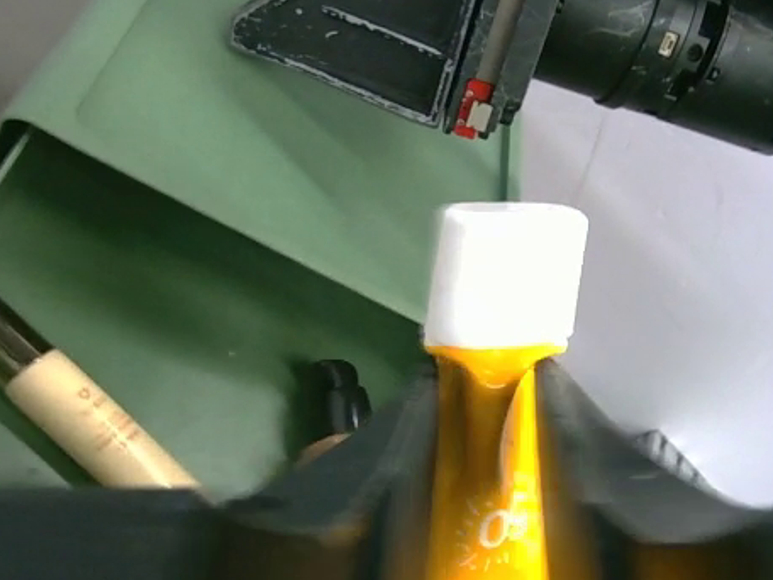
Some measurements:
Q1. Work out how far left or right the white cap at pixel [509, 258] is from the claw. Reply in plain English.
A1. Laterally, the white cap at pixel [509, 258] lies away from the gripper tips by 0.2 inches to the right.

